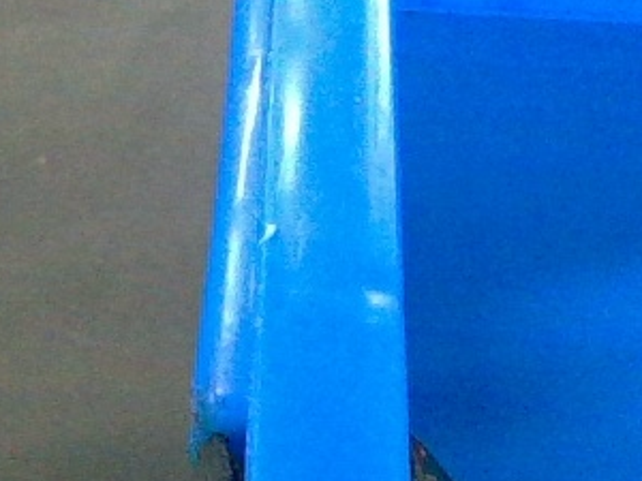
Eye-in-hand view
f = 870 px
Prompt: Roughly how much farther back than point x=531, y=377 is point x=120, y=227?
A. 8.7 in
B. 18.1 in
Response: A

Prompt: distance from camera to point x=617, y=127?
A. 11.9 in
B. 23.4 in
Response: A

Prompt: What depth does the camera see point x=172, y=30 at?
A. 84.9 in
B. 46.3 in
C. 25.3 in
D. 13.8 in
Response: C

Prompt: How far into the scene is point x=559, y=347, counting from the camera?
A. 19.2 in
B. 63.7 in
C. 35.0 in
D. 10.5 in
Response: D

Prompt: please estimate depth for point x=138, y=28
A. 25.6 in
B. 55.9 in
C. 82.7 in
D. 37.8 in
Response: A

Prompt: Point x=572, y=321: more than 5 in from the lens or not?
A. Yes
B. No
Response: A

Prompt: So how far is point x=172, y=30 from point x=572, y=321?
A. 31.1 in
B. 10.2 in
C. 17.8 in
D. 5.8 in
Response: C

